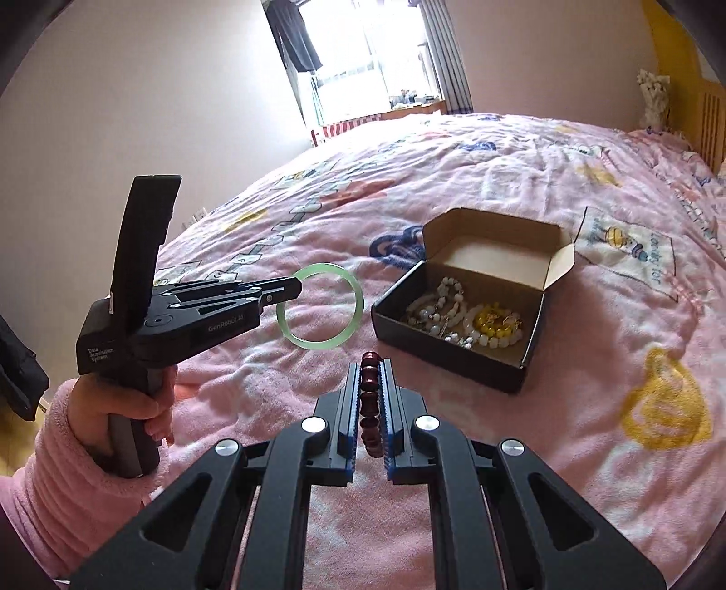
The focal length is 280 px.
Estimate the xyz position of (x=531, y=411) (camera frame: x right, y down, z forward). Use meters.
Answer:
(0.132, 0.090, 0.182)

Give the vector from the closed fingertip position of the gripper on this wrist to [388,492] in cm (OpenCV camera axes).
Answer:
(1.6, 10.5, 3.9)

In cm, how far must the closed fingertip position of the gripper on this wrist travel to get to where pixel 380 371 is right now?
1.7

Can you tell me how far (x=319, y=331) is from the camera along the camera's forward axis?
313mm

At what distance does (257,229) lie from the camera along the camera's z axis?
582 millimetres

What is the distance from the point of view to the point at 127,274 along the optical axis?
10.4cm

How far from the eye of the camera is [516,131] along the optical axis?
77.7 cm

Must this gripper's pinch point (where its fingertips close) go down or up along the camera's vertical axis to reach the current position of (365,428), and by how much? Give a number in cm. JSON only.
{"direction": "down", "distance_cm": 1.8}

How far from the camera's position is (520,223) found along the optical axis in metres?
0.319

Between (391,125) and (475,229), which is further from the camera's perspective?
(391,125)

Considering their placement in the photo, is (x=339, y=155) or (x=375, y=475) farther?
(x=339, y=155)

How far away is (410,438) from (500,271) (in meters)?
0.250

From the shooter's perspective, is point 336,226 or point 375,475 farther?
point 336,226

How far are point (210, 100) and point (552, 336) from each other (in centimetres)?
211.5

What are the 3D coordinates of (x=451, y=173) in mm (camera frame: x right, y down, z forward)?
(196, -286, 571)

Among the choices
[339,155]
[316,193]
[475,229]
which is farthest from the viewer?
[339,155]

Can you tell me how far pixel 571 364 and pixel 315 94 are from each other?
11.357 ft

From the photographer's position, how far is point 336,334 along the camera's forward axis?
0.302m

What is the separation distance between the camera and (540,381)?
0.649ft

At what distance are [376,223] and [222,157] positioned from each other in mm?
1676

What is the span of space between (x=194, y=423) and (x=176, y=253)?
22.54 inches

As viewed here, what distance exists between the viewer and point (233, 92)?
1395 millimetres

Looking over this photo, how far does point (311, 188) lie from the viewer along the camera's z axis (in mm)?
681

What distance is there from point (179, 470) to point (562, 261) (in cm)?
47.1

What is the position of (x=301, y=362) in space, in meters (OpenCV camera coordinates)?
(-0.068, 0.068, 0.289)

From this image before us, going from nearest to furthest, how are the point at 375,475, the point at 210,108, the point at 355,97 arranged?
the point at 375,475 → the point at 210,108 → the point at 355,97

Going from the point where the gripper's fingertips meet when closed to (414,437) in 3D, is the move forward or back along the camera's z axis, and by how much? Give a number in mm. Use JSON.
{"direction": "back", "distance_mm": 54}
